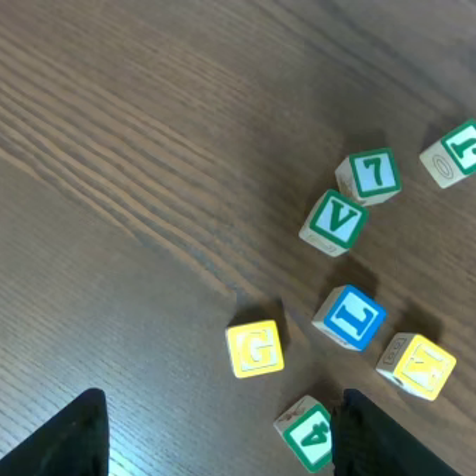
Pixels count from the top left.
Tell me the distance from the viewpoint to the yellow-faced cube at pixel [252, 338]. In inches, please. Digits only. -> 10.9
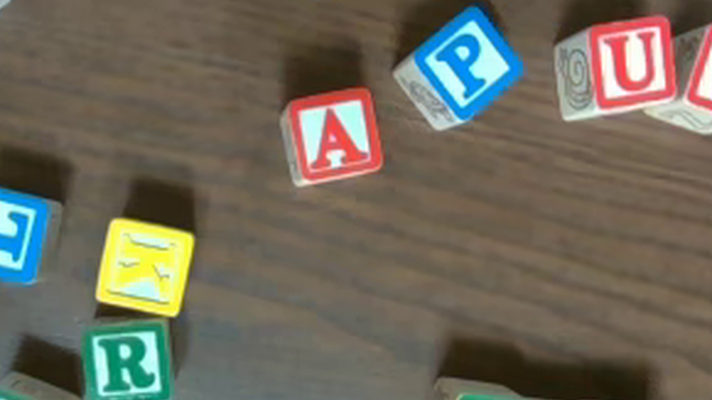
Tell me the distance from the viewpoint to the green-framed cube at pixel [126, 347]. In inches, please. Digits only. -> 11.2
